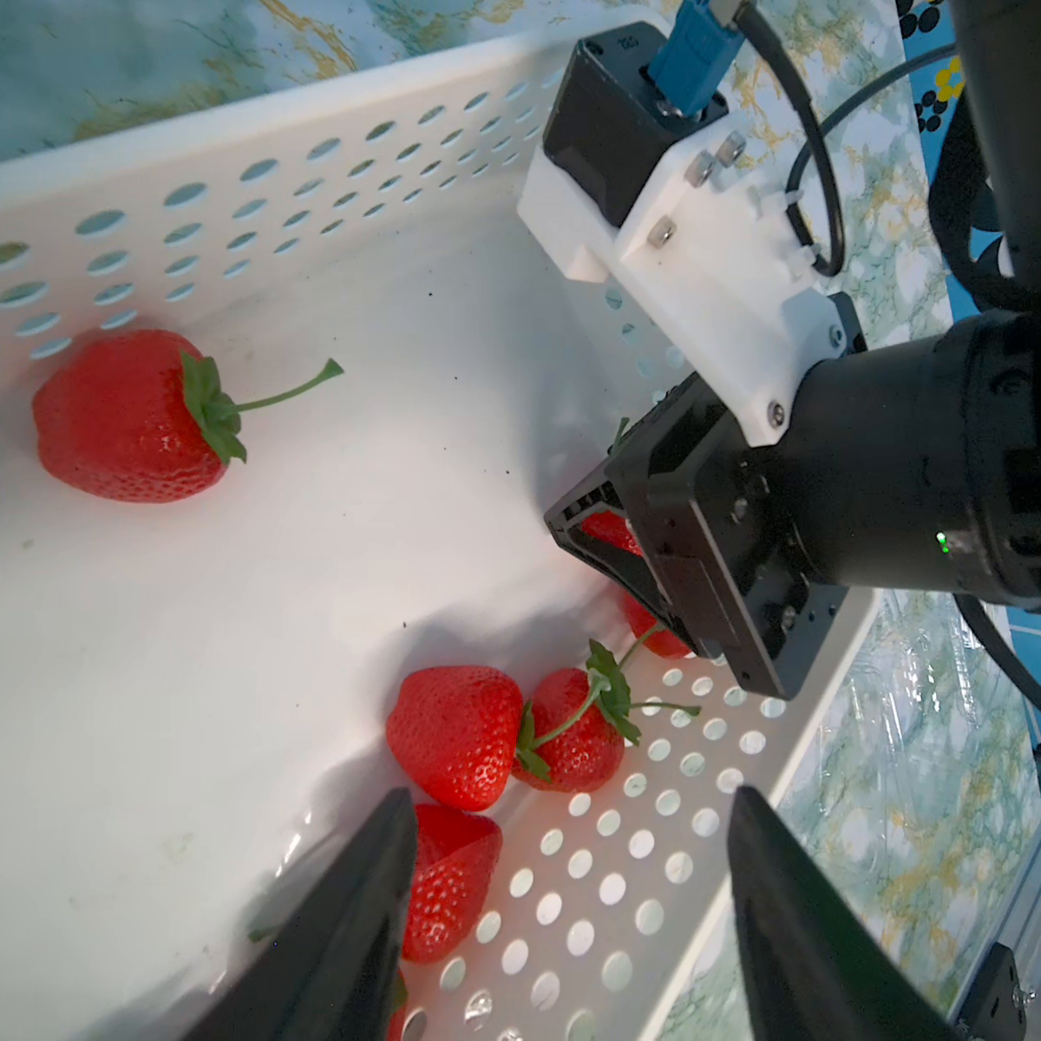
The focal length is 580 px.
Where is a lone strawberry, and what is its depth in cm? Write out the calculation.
Pixel: (125, 421)
Edge pixels: (167, 501), (194, 347)
Size in pixels = √((194 − 167)² + (501 − 347)²) = 156 px
True size ≈ 3.6 cm
Depth = focal length × true size / size in pixels = 580 × 3.6 / 156 = 13.4 cm
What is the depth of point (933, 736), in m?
0.423
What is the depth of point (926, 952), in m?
0.395
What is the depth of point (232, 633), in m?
0.167
